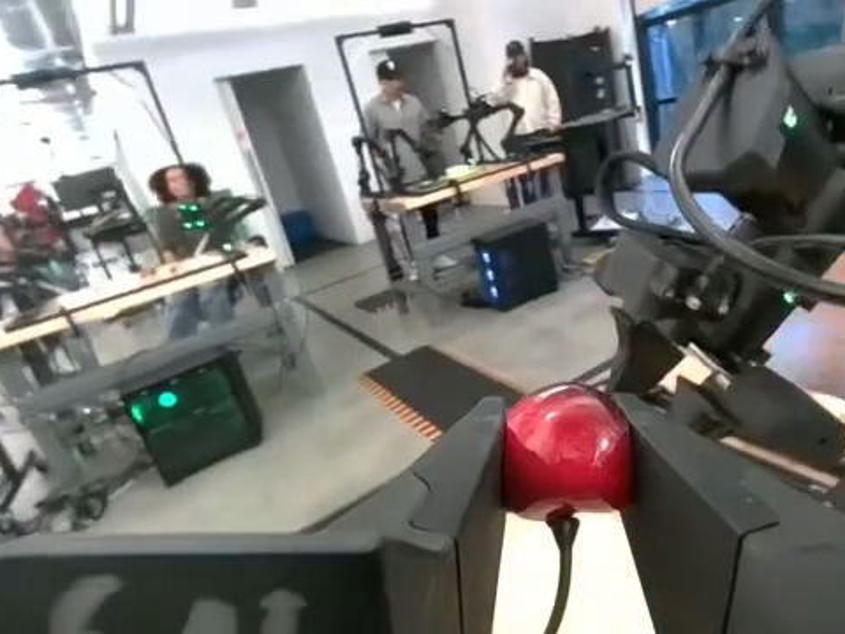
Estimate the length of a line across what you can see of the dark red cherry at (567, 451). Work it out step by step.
Physical size ≈ 2.2 cm
Endpoints: (567, 383), (567, 518)
Size in pixels = 518 - 383 = 135 px
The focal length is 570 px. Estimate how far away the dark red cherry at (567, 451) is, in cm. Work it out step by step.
Distance from the camera = focal length × physical size / size in pixels = 570 × 2.2 / 135 = 9.3 cm
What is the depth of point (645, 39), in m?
4.63
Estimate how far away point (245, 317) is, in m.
2.89
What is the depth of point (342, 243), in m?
5.64
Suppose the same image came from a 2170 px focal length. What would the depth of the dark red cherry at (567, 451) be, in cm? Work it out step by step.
Distance from the camera = focal length × physical size / size in pixels = 2170 × 2.2 / 135 = 35.4 cm
